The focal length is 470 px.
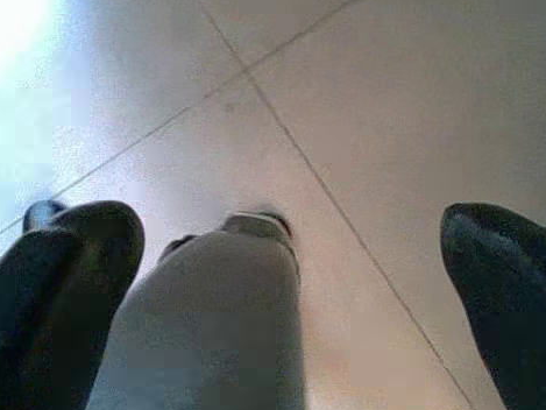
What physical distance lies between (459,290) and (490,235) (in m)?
0.019

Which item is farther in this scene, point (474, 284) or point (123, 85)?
point (123, 85)

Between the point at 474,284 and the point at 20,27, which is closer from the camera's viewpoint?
the point at 474,284

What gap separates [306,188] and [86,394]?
55.4 cm

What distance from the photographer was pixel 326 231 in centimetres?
62.7

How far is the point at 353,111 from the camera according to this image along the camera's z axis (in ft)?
2.032

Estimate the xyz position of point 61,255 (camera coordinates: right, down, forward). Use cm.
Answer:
(-3.2, 0.7, 7.1)

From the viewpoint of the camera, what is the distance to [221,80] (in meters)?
0.633

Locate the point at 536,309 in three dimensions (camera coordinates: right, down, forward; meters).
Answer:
(0.039, 0.015, 0.071)

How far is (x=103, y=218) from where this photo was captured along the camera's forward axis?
0.088 m

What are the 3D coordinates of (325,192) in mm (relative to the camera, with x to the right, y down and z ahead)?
(69, -17, 625)

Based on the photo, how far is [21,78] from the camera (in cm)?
65.6

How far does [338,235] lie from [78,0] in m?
0.486

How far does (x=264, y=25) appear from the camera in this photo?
24.63 inches

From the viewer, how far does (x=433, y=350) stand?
2.058 ft

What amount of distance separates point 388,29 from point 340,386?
0.478 metres

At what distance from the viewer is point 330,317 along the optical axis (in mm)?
633

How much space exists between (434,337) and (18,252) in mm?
630

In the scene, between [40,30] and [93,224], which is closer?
[93,224]

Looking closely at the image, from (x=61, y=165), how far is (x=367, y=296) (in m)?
0.453

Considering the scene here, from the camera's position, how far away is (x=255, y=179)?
0.631 m
